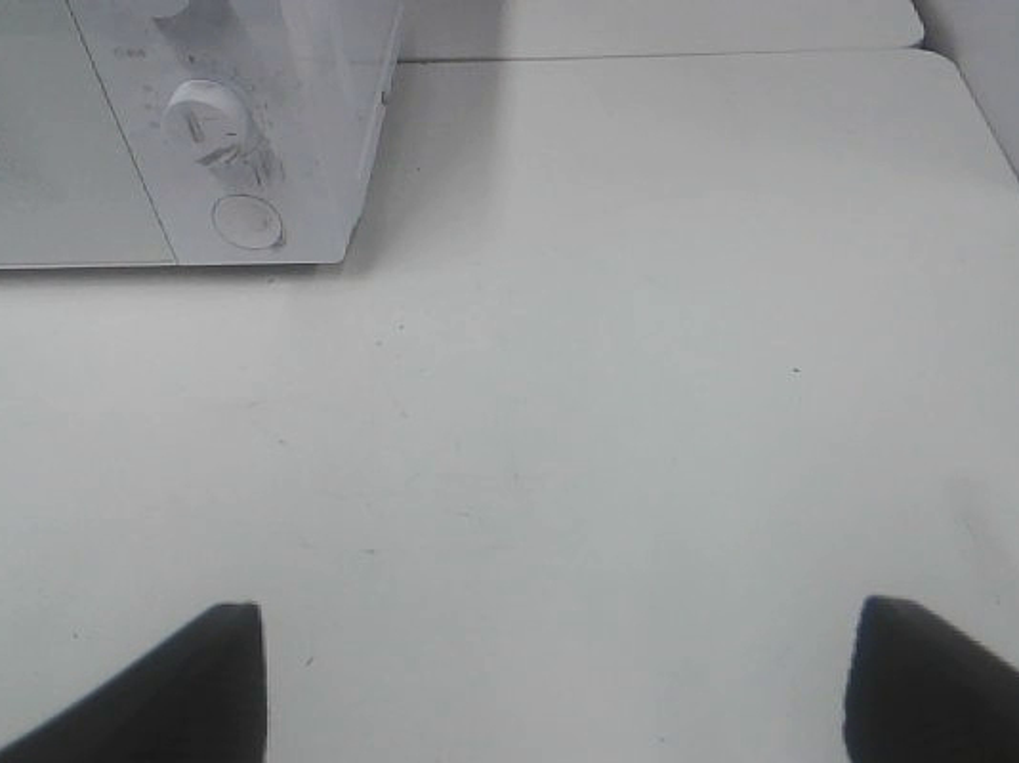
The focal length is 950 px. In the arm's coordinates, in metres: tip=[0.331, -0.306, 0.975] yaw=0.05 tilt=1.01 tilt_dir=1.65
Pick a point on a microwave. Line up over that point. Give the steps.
Microwave: at (126, 132)
Spot straight below the gripper: below the picture
Offset right in the picture ≈ -0.207 m
Offset up in the picture ≈ 0.344 m
Picture right, in the arm's axes = (cos(yaw), sin(yaw)) = (cos(0.05), sin(0.05)) = (0.999, 0.050)
Picture up, in the arm's axes = (-sin(yaw), cos(yaw)) = (-0.050, 0.999)
Move = offset right × picture right + offset up × picture up = -0.207 × (0.999, 0.050) + 0.344 × (-0.050, 0.999) = (-0.224, 0.333) m
New position = tip + move = (0.331, -0.306) + (-0.224, 0.333) = (0.107, 0.027) m
Distance to move = √((-0.224)² + 0.333²) = 0.401 m
Already lined up (within 0.02 m)? 0.401 ≥ 0.02, so no
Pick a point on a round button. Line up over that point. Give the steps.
Round button: at (245, 220)
Spot straight below the gripper: below the picture
Offset right in the picture ≈ -0.163 m
Offset up in the picture ≈ 0.340 m
Picture right, in the arm's axes = (cos(yaw), sin(yaw)) = (cos(0.05), sin(0.05)) = (0.999, 0.050)
Picture up, in the arm's axes = (-sin(yaw), cos(yaw)) = (-0.050, 0.999)
Move = offset right × picture right + offset up × picture up = -0.163 × (0.999, 0.050) + 0.340 × (-0.050, 0.999) = (-0.180, 0.332) m
New position = tip + move = (0.331, -0.306) + (-0.180, 0.332) = (0.151, 0.026) m
Distance to move = √((-0.180)² + 0.332²) = 0.378 m
Already lined up (within 0.02 m)? 0.378 ≥ 0.02, so no
